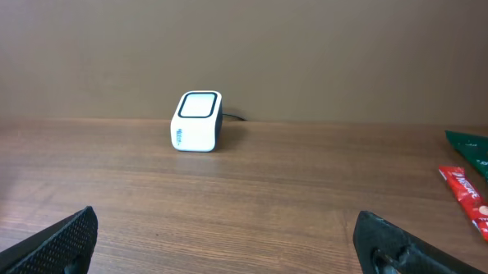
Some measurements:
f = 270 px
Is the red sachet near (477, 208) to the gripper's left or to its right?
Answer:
Right.
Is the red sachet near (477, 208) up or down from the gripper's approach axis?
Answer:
It's down.
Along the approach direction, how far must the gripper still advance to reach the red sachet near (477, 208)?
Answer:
Roughly 0.186 meters ahead of the tips.
